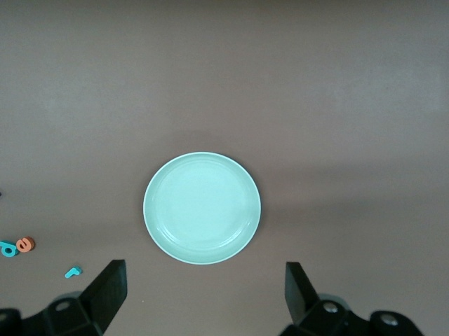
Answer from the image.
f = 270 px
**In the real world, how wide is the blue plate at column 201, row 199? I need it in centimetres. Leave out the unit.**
19.7

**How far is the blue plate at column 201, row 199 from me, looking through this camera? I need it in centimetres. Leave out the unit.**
47.8

